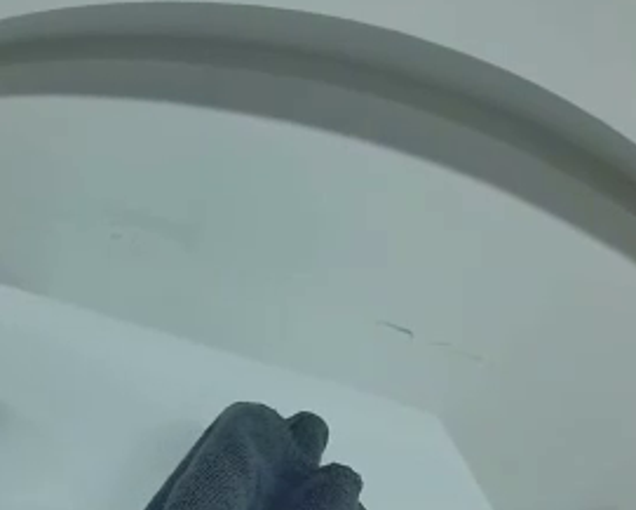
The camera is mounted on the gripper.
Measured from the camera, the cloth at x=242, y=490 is 0.090 m away.
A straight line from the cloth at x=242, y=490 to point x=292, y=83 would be 0.750 m long.
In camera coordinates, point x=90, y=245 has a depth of 0.738 m.
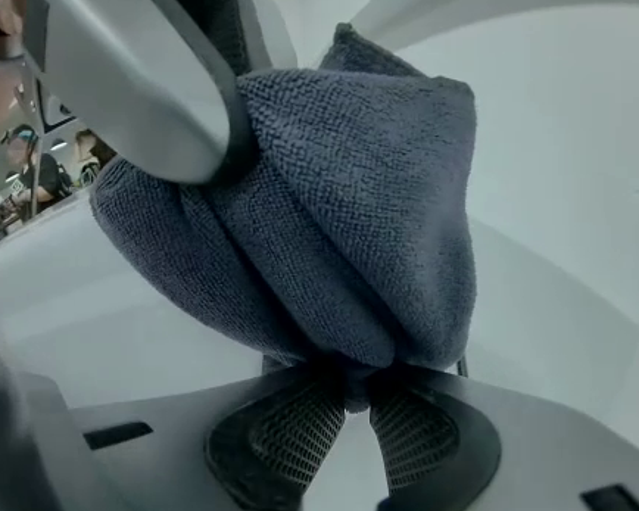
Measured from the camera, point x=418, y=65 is 0.579 m away.
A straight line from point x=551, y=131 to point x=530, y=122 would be 0.055 m long.
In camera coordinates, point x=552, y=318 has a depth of 0.250 m.
